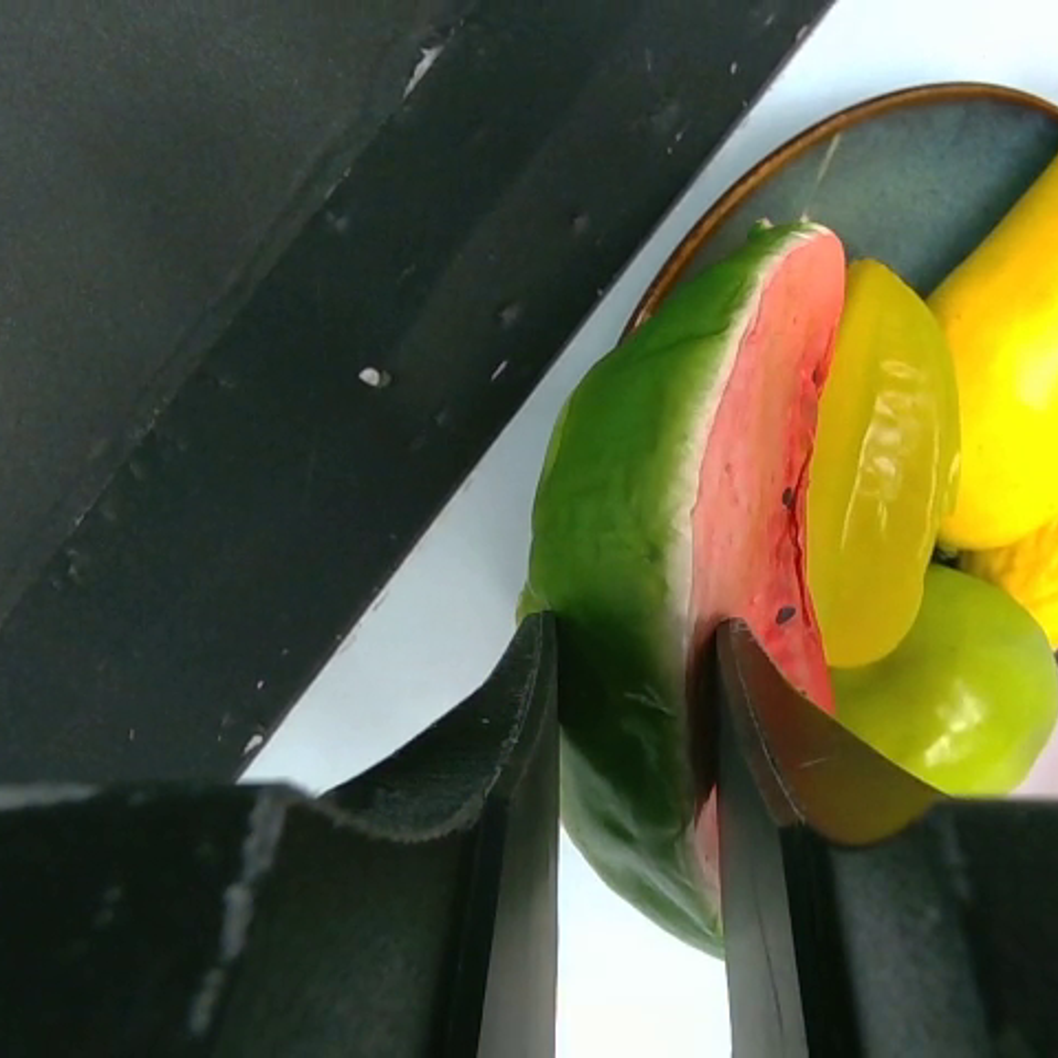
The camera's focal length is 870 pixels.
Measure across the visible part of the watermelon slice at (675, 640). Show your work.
Physical size: about 11.0 cm
Opposite edges: (666, 932), (687, 282)
Size in pixels = sqrt((687 - 666)^2 + (932 - 282)^2) = 650 px
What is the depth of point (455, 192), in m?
0.176
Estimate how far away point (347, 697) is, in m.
0.206
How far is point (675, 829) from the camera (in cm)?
12.7
